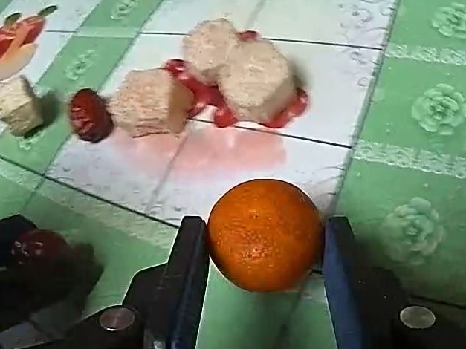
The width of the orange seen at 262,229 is three centimetres.
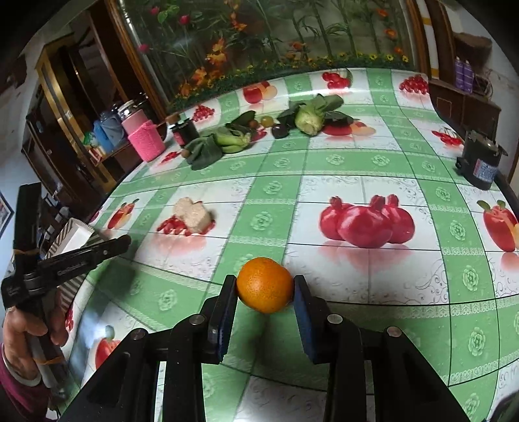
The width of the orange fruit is three centimetres.
